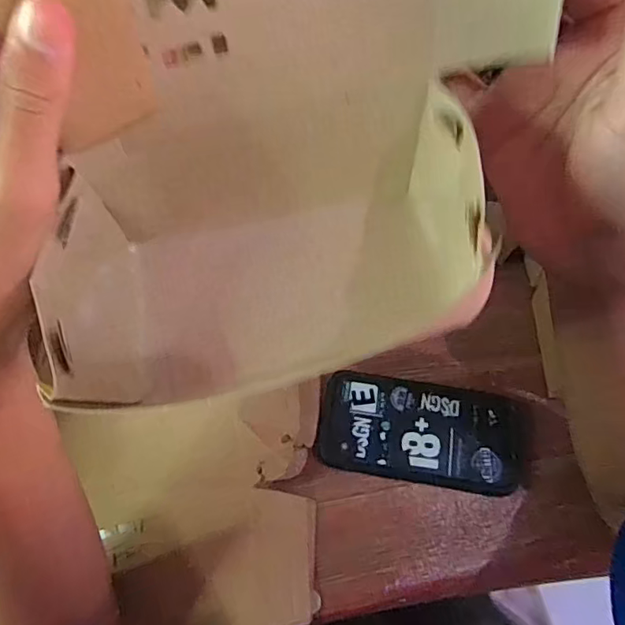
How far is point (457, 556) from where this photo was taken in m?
0.376

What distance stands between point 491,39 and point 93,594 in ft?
1.085

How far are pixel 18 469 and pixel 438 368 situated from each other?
1.009 feet

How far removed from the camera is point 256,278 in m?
0.225

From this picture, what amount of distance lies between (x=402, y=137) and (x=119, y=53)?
0.109 m

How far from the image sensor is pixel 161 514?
1.234 ft

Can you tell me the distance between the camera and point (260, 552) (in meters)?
0.364

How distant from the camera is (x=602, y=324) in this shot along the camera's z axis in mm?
248

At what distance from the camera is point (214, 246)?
22.9 centimetres

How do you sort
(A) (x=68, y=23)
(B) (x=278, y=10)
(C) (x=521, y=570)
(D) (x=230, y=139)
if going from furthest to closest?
(C) (x=521, y=570)
(D) (x=230, y=139)
(B) (x=278, y=10)
(A) (x=68, y=23)

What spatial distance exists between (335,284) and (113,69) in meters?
0.110

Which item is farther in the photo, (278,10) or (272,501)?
(272,501)

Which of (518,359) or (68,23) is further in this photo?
(518,359)

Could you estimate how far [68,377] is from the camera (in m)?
0.164

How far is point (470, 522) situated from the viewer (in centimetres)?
38.4

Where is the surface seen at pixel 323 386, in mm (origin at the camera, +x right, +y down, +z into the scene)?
(9, 59, 420)

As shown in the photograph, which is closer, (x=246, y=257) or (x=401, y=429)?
(x=246, y=257)

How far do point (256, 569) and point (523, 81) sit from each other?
1.078 feet

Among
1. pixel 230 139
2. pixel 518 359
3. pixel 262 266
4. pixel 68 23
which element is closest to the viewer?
pixel 68 23

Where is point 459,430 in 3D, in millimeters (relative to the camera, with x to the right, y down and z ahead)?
(111, 89, 401)

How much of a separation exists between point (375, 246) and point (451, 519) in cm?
25.5

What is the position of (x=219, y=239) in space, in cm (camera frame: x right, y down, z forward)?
(-4.1, -3.2, 23.0)

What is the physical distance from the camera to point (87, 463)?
0.378m
